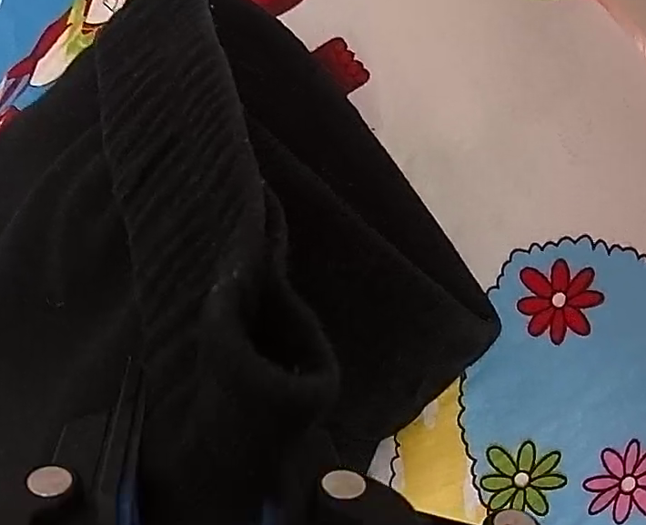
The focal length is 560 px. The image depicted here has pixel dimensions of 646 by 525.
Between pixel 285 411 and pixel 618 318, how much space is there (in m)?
0.110

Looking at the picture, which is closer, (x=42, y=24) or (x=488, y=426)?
(x=488, y=426)

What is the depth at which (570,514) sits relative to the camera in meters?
0.144

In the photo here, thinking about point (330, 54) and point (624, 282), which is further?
point (330, 54)

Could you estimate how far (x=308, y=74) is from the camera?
190 mm

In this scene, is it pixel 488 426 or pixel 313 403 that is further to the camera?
pixel 488 426

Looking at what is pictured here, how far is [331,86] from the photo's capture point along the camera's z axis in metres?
0.193

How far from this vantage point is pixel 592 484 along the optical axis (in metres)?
0.143

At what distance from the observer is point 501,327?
161mm

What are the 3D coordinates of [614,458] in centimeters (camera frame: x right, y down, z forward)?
(8.9, 5.6, 14.2)

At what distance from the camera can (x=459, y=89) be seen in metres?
0.183

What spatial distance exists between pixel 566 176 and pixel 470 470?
93 millimetres

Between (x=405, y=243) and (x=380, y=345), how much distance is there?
0.032 m

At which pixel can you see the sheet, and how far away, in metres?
(608, 364), 0.149 metres

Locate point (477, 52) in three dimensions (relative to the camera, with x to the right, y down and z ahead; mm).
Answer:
(57, -71, 182)

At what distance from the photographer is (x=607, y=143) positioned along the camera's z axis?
0.522 ft

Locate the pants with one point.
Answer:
(189,182)

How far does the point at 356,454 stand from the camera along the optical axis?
165 mm
